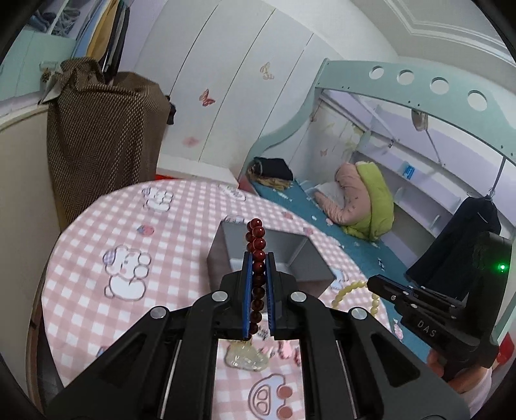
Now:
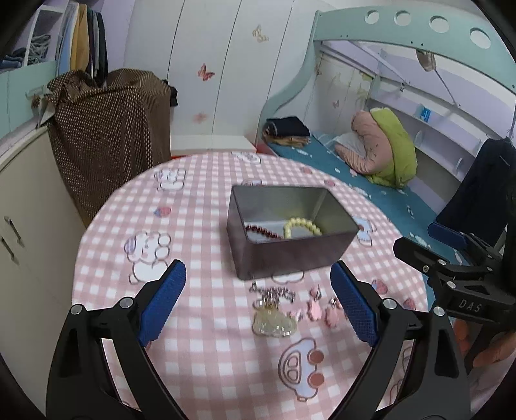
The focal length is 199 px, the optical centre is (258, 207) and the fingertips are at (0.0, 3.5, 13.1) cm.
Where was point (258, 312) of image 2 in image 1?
[231, 345]
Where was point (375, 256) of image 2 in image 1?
[345, 304]
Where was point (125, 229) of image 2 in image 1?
[106, 239]
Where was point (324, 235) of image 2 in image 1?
[298, 280]
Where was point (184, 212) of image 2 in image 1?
[167, 236]
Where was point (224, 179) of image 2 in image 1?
[209, 210]
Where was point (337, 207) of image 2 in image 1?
[316, 256]
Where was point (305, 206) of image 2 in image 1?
[284, 251]
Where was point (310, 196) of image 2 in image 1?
[290, 242]
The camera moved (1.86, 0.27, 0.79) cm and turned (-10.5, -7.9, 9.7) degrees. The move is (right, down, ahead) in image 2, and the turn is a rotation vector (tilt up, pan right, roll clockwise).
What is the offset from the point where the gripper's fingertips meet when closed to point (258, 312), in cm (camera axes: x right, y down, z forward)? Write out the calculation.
Same point in image 1: (231, 345)
Lens distortion: large, but it mostly cancels out here
Without the rotation = (231, 345) rotated by (10.5, 7.9, -9.7) degrees = (278, 297)
Parallax in x = 278 - 258 = 20 px
Pixels from centre = 278 - 258 = 20 px
Depth = (focal length * move right - pixels from centre * move ahead) / parallax = (199 * 1.86 - 20 * 0.79) / 20 = (370.14 - 15.8) / 20 = 354.34 / 20 = 17.7 cm
Right of the camera ≈ 0.0 cm
Down from the camera ≈ 10.4 cm
From the fingertips = (right, down, depth) - fingertips = (0.0, 10.4, 17.7) - (0.0, 3.5, 13.1) = (0.0, 6.9, 4.6) cm
Between the fingers? no
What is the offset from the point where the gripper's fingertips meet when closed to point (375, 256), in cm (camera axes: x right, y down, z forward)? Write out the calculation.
Same point in image 1: (345, 304)
Lens distortion: too large to triangulate
Depth by eye ≈ 28.1 cm
Right of the camera ≈ 19.4 cm
Down from the camera ≈ 8.0 cm
From the fingertips = (right, down, depth) - fingertips = (19.4, 8.0, 28.1) - (0.0, 3.5, 13.1) = (19.4, 4.5, 15.0) cm
Between the fingers? no
